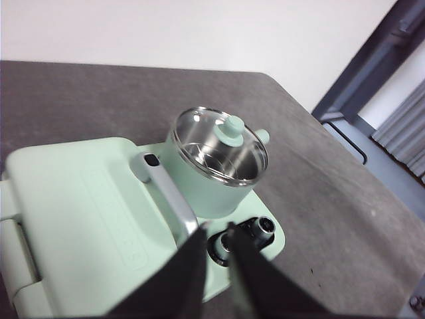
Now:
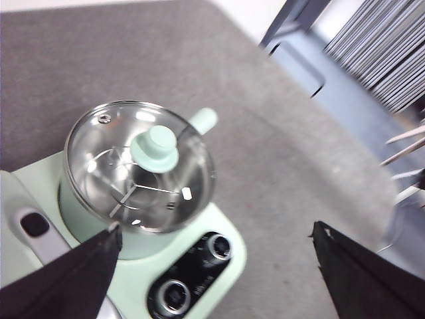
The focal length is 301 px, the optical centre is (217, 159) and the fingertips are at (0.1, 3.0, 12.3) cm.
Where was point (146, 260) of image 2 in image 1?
[211, 219]
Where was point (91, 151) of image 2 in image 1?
[186, 137]
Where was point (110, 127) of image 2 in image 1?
[199, 124]
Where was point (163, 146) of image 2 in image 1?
[237, 126]
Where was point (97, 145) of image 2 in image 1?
[190, 134]
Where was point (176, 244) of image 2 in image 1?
[232, 217]
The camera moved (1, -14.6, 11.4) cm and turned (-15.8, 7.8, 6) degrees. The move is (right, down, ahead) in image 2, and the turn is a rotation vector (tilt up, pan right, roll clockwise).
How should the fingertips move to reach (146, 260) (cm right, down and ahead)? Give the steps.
Match in image 1: (211, 219)
Lens distortion: small
Without the rotation = (211, 219) rotated by (15.8, -7.8, -6) degrees = (172, 138)
Disparity in y = 138 - 260 = -122 px
Pixels from centre = 138 - 159 = -21 px
Depth = (focal length * move down - pixels from centre * move ahead) / disparity = (301 * (-14.6) - (-21) * 11.4) / (-122) = (-4394.6 - (-239.4)) / (-122) = -4155.2 / (-122) = 34.1 cm
Right of the camera = (x - centre x) * depth / focal length = (146 - 217) * 34.1 / 301 = -8.0 cm
Down from the camera = (y - centre y) * depth / focal length = (260 - 159) * 34.1 / 301 = 11.4 cm
From the fingertips = (right, down, depth) - fingertips = (-8.0, 11.4, 34.1) - (0.1, 3.0, 12.3) = (-8.1, 8.4, 21.8) cm
Between the fingers? no
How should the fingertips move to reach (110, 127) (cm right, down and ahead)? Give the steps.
Match in image 1: (199, 124)
Lens distortion: small
Without the rotation = (199, 124) rotated by (15.8, -7.8, -6) degrees = (146, 38)
Disparity in y = 38 - 127 = -89 px
Pixels from centre = 38 - 159 = -121 px
Depth = (focal length * move down - pixels from centre * move ahead) / disparity = (301 * (-14.6) - (-121) * 11.4) / (-89) = (-4394.6 - (-1379.4)) / (-89) = -3015.2 / (-89) = 33.9 cm
Right of the camera = (x - centre x) * depth / focal length = (110 - 217) * 33.9 / 301 = -12.1 cm
Down from the camera = (y - centre y) * depth / focal length = (127 - 159) * 33.9 / 301 = -3.6 cm
From the fingertips = (right, down, depth) - fingertips = (-12.1, -3.6, 33.9) - (0.1, 3.0, 12.3) = (-12.2, -6.6, 21.6) cm
Between the fingers? no
